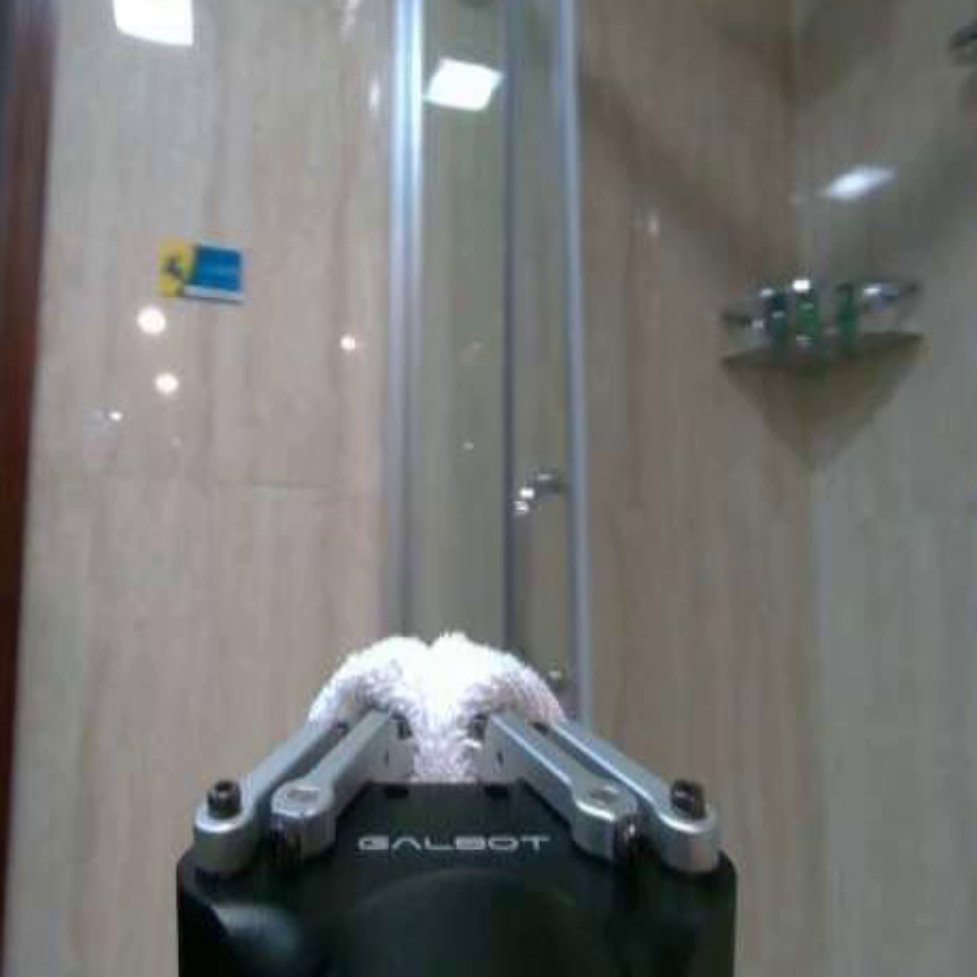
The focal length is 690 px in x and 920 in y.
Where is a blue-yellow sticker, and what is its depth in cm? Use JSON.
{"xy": [192, 270], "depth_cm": 105.0}
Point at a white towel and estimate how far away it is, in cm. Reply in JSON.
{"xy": [453, 680], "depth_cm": 18.3}
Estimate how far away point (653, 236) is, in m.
1.296
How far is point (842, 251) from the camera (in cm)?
130.8
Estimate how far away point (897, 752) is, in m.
1.144
